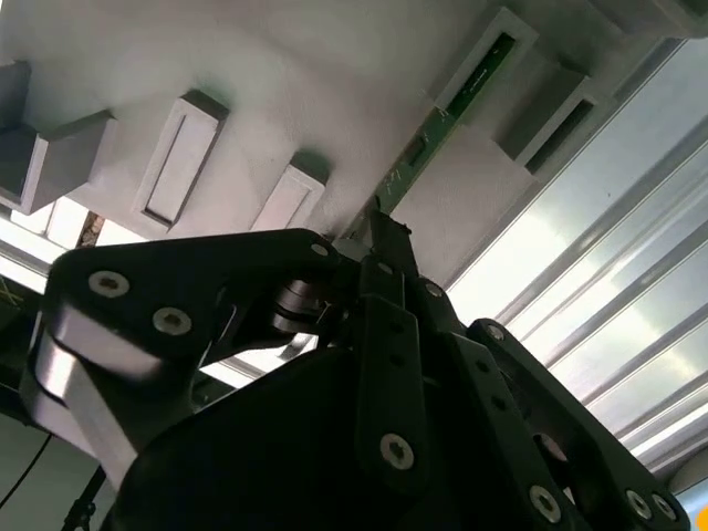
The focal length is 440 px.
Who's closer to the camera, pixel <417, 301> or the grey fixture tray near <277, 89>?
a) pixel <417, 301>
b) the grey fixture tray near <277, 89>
a
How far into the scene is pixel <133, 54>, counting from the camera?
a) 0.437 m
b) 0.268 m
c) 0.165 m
c
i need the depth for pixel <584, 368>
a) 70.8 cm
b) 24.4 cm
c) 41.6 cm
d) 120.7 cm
b
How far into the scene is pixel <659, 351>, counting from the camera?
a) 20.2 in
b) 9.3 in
b
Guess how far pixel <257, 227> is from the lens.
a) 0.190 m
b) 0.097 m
a
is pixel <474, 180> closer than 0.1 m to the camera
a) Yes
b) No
b
